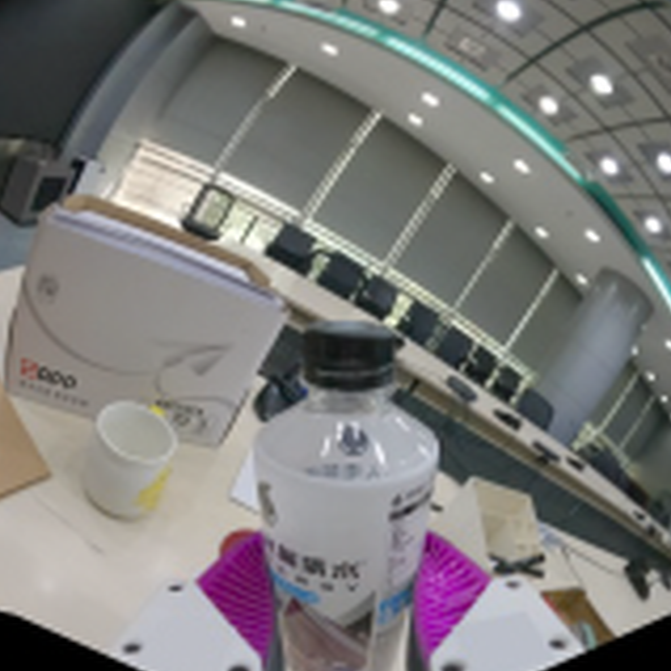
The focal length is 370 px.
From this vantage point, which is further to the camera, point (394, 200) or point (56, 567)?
point (394, 200)

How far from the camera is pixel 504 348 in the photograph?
598.8cm

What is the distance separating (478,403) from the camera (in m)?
2.09

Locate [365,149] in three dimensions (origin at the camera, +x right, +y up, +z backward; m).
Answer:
(0.384, 2.583, -4.615)

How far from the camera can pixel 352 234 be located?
5001 millimetres

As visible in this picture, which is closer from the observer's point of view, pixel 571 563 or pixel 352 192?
pixel 571 563

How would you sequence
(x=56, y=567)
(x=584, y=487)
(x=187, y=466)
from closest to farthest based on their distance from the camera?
(x=56, y=567) < (x=187, y=466) < (x=584, y=487)

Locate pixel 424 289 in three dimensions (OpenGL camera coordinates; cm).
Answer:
(132.2, 72.2, -543.0)

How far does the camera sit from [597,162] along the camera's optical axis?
2.21 meters

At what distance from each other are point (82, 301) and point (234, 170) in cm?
473.8

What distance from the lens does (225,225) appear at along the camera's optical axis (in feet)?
15.13

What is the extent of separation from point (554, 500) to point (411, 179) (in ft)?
14.46

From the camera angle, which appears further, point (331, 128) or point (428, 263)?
point (428, 263)

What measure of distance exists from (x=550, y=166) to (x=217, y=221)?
3.90 m

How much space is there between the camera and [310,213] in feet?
15.69

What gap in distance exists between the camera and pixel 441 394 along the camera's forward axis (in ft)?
6.07

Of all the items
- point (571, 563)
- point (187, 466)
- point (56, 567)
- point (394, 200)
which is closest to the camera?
point (56, 567)

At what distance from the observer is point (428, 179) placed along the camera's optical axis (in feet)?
16.02

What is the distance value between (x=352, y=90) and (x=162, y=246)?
4.92 m

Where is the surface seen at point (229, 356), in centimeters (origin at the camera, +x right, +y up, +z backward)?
(-12.2, -2.2, -41.4)

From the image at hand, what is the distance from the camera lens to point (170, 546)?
292 mm

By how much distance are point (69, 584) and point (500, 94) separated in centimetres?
364.3

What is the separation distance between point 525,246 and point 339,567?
642.6 centimetres
